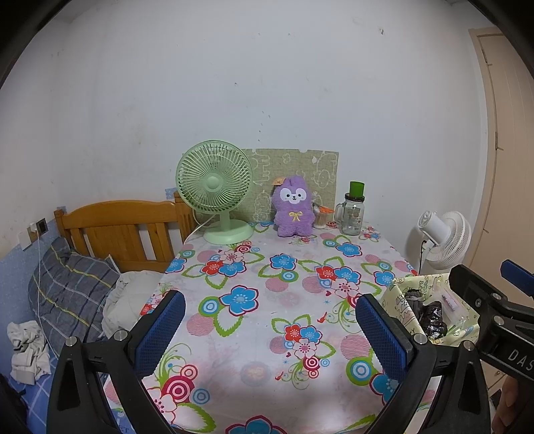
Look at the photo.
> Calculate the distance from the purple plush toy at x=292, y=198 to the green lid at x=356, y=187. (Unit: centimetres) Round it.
They're about 23 cm apart.
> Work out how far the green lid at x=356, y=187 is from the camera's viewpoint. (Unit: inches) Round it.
Around 25 in.
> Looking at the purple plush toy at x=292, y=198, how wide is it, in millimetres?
That'd be about 121 mm.
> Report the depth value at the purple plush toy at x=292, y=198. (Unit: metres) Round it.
It's 0.69 m away.
